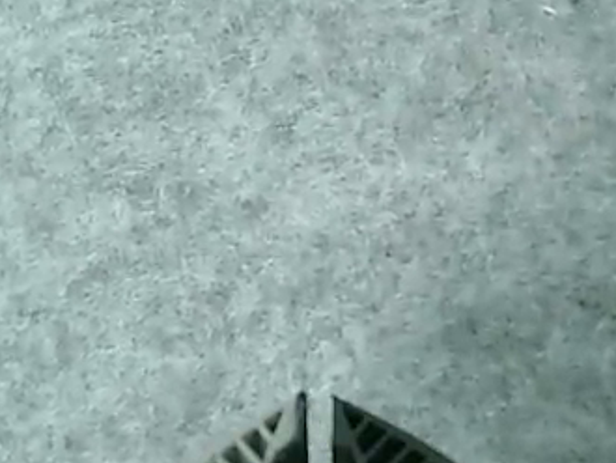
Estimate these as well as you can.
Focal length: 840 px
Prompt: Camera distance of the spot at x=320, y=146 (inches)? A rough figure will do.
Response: 7 inches

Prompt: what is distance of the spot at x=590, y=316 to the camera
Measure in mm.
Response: 160 millimeters

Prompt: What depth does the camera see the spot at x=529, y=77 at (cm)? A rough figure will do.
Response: 18 centimeters

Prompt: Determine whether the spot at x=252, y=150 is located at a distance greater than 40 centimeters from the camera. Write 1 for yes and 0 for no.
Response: 0

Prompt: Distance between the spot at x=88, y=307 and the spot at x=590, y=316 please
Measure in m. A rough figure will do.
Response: 0.11 meters

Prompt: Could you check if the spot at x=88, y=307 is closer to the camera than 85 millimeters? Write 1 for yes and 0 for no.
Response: 0

